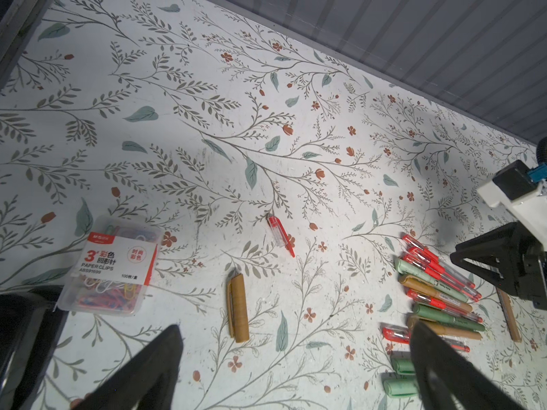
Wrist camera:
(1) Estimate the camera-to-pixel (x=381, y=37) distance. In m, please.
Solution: 0.420 meters
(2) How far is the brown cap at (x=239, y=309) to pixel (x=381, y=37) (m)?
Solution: 0.499 meters
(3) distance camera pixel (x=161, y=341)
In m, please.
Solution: 0.087 meters
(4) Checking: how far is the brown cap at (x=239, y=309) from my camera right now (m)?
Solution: 0.224 meters
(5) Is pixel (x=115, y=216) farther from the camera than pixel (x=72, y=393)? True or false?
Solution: true
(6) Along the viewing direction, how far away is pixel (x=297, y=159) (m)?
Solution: 0.314 meters
